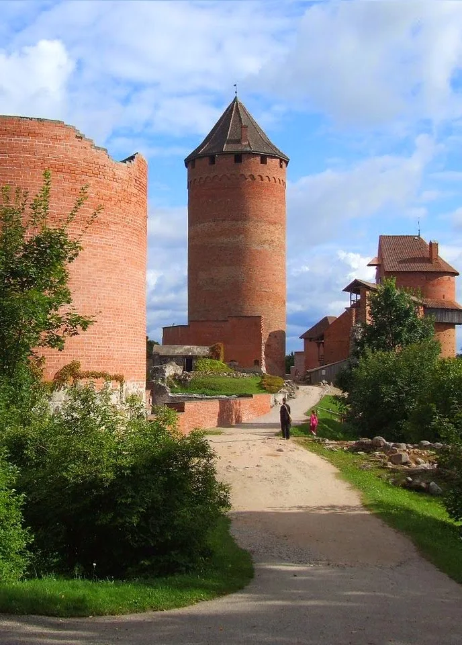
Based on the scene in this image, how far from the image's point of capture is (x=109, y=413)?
11.4m

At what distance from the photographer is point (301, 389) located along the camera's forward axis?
46094mm

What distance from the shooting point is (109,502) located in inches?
394

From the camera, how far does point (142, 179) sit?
17031 mm

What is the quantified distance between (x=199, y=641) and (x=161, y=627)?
656mm

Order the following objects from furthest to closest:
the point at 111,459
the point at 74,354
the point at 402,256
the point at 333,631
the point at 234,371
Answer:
the point at 402,256 > the point at 234,371 > the point at 74,354 > the point at 111,459 > the point at 333,631

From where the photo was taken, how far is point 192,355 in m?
45.2

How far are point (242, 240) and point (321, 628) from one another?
4406 cm

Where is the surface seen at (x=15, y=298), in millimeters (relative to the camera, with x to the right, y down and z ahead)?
(-3545, -393, 12156)

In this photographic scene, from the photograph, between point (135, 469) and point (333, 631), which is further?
point (135, 469)

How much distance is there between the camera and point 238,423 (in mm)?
30938

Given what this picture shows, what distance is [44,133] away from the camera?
15.0 m

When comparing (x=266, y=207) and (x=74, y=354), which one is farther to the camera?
(x=266, y=207)

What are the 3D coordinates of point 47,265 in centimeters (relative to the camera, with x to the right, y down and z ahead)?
(-320, -99, 1286)

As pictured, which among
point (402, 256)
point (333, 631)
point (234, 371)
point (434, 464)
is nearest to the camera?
point (333, 631)

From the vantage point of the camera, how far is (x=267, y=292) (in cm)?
5081

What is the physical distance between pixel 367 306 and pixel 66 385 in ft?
117

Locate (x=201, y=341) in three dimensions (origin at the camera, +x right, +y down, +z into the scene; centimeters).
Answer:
(-200, 128, 4938)

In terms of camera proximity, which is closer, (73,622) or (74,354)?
(73,622)

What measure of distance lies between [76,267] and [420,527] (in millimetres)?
8437

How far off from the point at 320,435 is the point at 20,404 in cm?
1795

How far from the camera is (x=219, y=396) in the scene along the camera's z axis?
3525cm

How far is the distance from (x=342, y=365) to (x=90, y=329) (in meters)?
36.0
